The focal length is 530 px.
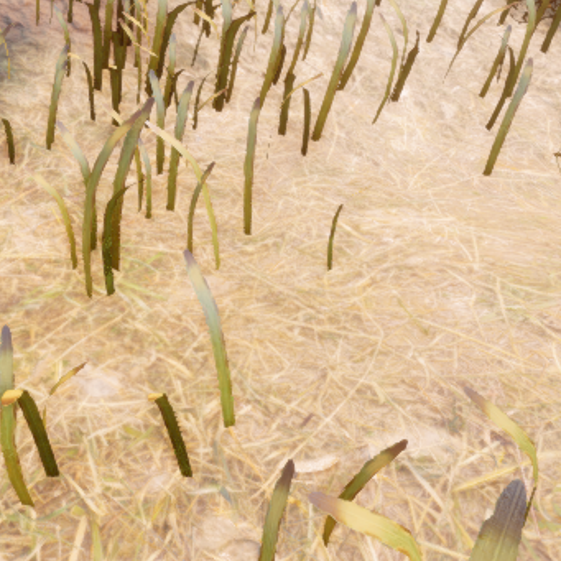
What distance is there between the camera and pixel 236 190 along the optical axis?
389 centimetres

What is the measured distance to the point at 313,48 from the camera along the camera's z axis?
5.33m

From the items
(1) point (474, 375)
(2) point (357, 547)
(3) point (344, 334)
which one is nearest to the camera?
(2) point (357, 547)

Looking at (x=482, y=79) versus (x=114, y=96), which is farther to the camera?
(x=482, y=79)

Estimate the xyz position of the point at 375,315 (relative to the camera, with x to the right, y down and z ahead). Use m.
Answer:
(0.46, 0.16, 2.78)

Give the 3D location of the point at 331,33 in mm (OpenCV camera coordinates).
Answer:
(506, -2598, 5484)

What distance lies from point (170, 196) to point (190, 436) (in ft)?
5.99

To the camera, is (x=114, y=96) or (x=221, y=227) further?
(x=114, y=96)

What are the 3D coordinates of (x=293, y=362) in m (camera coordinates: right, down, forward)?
(0.04, 0.37, 2.52)

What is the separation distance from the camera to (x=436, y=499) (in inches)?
79.3

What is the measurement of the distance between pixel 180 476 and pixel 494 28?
227 inches

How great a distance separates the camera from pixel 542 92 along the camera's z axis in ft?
17.6

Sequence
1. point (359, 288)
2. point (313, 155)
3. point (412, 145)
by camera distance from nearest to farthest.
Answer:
point (359, 288) → point (313, 155) → point (412, 145)

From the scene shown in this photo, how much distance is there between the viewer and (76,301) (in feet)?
9.22

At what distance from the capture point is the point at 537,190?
14.3 ft

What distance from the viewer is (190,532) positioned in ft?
6.23

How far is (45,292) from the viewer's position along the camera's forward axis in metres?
2.84

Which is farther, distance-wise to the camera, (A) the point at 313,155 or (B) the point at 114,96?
(A) the point at 313,155

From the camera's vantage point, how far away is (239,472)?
206cm

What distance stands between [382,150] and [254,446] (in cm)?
316

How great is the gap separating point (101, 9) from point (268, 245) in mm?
3270

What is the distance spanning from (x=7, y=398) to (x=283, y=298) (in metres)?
1.77

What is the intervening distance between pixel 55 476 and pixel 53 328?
2.87 feet
